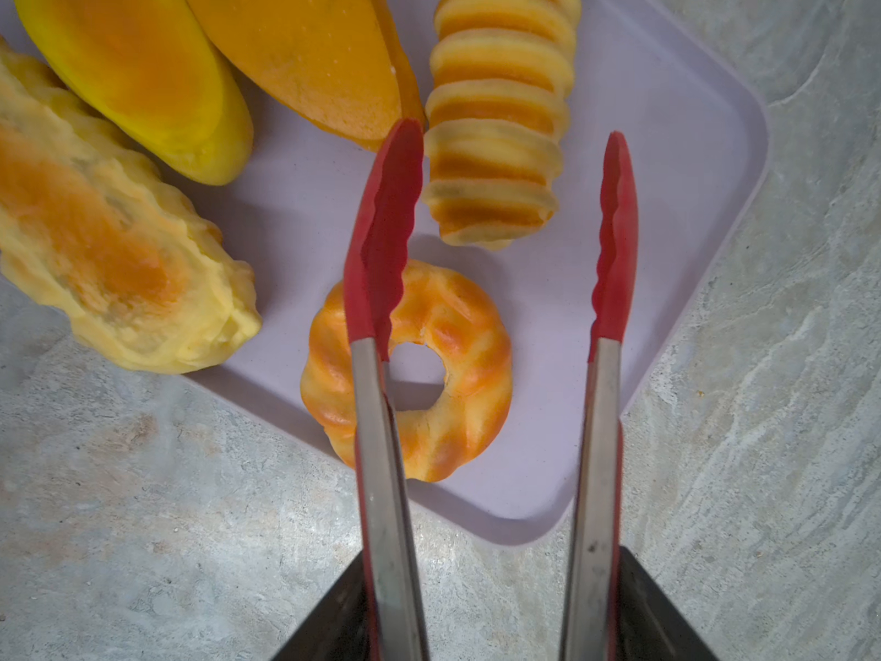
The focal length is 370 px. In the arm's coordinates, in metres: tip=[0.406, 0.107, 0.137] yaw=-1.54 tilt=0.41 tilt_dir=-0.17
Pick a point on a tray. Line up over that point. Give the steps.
Tray: at (696, 171)
Spot straight below the gripper: (471, 452)
Offset right in the image ≈ 0.126 m
Offset up in the image ≈ 0.139 m
Image right, in the arm's axes = (cos(yaw), sin(yaw)) = (cos(-1.54), sin(-1.54)) = (0.031, -1.000)
Image up, in the arm's axes = (-sin(yaw), cos(yaw)) = (1.000, 0.031)
Move = offset right × image right + offset up × image up = 0.126 × (0.031, -1.000) + 0.139 × (1.000, 0.031) = (0.143, -0.122) m
New position = tip + move = (0.406, 0.107) + (0.143, -0.122) = (0.549, -0.015) m
Distance to move = √(0.143² + (-0.122)²) = 0.188 m
Already lined up (within 0.02 m)? 0.188 ≥ 0.02, so no
